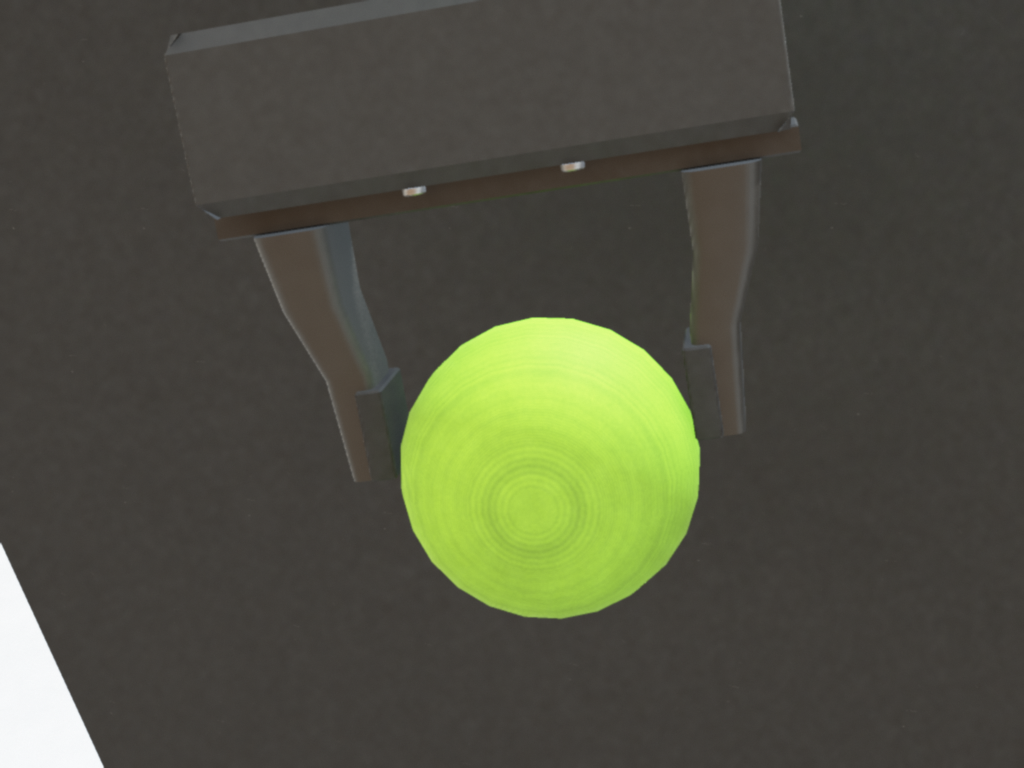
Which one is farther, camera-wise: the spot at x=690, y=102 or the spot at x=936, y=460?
spot at x=936, y=460
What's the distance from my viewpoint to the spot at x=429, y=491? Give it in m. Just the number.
0.356
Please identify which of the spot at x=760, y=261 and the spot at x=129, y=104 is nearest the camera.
spot at x=760, y=261
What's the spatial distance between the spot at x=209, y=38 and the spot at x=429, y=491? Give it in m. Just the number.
0.105
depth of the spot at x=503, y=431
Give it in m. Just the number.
0.346
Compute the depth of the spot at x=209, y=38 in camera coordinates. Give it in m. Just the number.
0.349
